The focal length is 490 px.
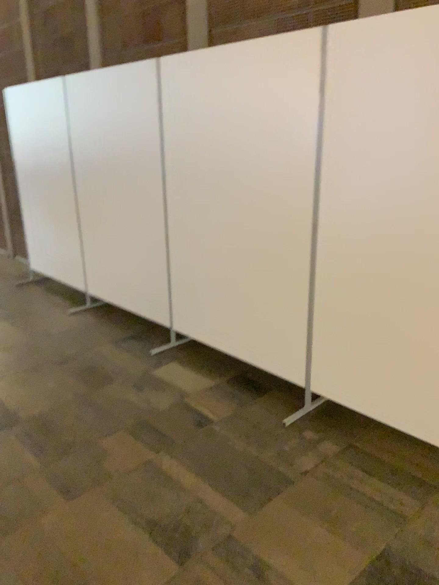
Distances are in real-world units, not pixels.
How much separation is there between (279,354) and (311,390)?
27 cm

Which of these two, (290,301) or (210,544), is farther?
(290,301)

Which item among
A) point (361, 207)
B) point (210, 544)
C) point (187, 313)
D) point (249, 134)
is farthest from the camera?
point (187, 313)

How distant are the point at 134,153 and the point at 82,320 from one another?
154 cm

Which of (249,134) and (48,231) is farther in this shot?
(48,231)

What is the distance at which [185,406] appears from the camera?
2820 millimetres

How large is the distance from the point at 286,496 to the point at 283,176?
1521 millimetres

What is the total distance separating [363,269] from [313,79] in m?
0.90

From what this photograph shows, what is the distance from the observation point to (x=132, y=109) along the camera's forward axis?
129 inches

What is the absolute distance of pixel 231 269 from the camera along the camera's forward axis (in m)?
2.93

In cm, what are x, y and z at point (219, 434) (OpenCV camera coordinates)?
(0, 75, 256)

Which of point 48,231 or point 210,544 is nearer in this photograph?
point 210,544

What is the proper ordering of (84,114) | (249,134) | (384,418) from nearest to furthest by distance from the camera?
(384,418), (249,134), (84,114)

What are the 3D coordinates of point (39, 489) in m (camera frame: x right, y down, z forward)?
(-0.81, 0.89, 2.19)

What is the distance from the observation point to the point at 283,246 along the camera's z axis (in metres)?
2.60

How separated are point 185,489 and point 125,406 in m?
0.79

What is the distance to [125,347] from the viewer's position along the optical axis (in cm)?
359

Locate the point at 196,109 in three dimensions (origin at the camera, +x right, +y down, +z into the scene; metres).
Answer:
(-0.14, -1.06, 2.85)

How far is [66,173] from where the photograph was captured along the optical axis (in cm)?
419

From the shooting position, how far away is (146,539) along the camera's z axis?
1.90 metres

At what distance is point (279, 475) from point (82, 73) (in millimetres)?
3149

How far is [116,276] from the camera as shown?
12.9 feet

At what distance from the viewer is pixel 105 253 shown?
4.00m
